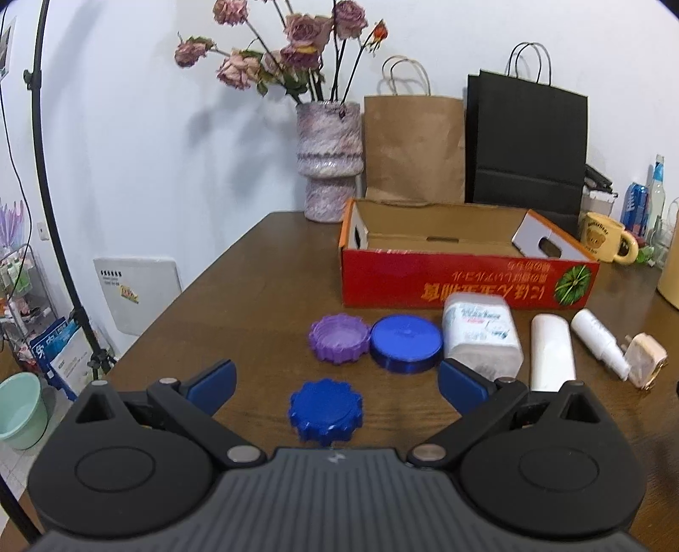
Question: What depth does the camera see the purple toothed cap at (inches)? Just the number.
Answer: 10.8

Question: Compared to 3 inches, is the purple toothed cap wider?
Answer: No.

